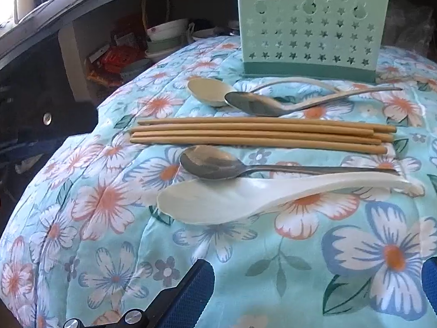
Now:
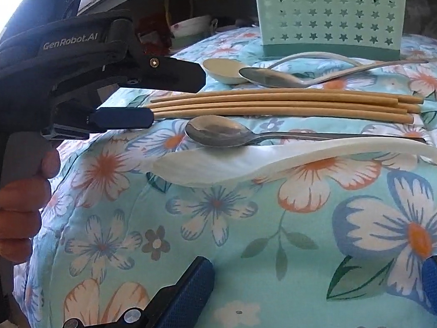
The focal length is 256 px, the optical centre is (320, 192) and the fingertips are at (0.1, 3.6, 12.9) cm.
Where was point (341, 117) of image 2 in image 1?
[323, 149]
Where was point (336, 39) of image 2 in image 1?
[315, 59]
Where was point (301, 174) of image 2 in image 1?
[293, 208]
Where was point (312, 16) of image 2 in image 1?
[293, 37]
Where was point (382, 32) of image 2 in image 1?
[359, 53]
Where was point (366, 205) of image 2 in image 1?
[347, 234]
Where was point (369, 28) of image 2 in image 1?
[348, 50]
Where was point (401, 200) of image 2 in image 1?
[377, 227]
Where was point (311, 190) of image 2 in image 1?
[302, 221]
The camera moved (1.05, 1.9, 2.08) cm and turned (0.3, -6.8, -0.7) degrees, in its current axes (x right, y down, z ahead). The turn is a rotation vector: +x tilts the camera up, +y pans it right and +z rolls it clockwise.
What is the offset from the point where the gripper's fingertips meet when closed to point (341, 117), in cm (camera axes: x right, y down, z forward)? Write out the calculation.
In image 1: (323, 149)
Lens distortion: too large to triangulate
Depth ≈ 17.0 cm
Right of the camera = (x − centre x) × depth ÷ focal length = (341 − 320) × 17.0 ÷ 256 = 1.4 cm
Down from the camera = (y − centre y) × depth ÷ focal length = (117 − 192) × 17.0 ÷ 256 = -5.0 cm
From the fingertips = (right, down, depth) − fingertips = (1.4, -5.0, 17.0) − (0.1, 3.6, 12.9) = (1.3, -8.6, 4.1) cm
Is that point where the fingertips would close? no
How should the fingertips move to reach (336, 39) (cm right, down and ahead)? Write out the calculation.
In image 1: (315, 59)
Lens distortion: too large to triangulate
Depth ≈ 26.4 cm
Right of the camera ≈ 1.8 cm
Down from the camera ≈ -18.0 cm
From the fingertips = (right, down, depth) − fingertips = (1.8, -18.0, 26.4) − (0.1, 3.6, 12.9) = (1.7, -21.6, 13.5) cm
Is that point where the fingertips would close? no
